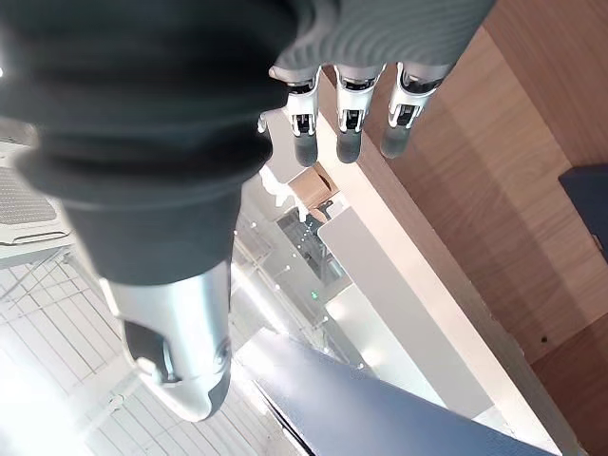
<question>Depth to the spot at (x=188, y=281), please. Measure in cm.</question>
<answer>The spot at (x=188, y=281) sits about 6.7 cm away.</answer>
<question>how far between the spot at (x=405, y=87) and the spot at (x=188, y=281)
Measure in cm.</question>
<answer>They're about 12.0 cm apart.</answer>
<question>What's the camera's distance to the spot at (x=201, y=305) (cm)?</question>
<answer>Somewhere near 7.2 cm.</answer>
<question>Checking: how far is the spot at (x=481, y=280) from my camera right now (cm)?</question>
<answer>That's 43.0 cm.</answer>
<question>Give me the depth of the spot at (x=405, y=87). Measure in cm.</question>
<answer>About 12.7 cm from the camera.</answer>
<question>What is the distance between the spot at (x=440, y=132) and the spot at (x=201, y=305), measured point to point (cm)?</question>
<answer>approx 42.7 cm</answer>
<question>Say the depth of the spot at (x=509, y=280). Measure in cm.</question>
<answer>42.9 cm or so.</answer>
